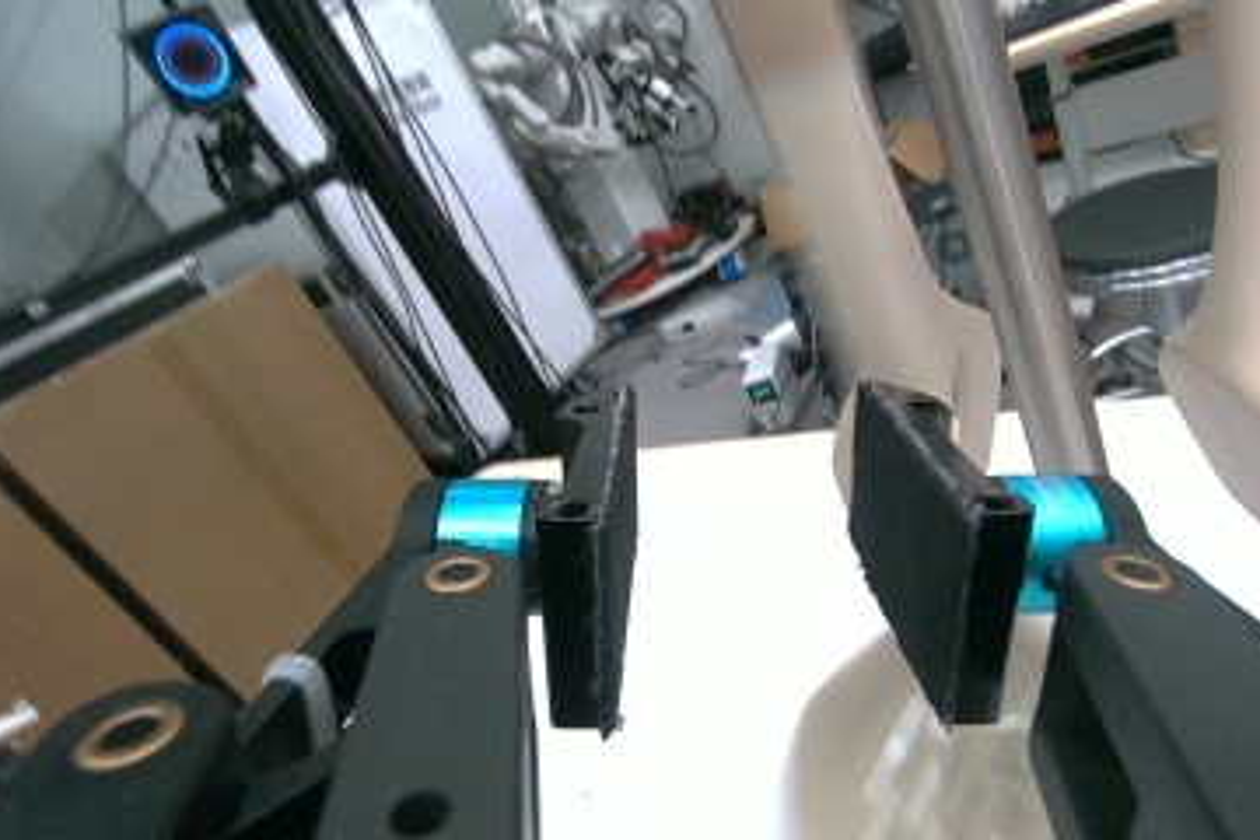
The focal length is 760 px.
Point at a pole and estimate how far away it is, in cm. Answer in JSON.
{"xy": [992, 229], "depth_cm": 17.5}
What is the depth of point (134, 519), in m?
1.669
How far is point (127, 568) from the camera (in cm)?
166.0
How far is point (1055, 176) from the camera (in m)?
2.408
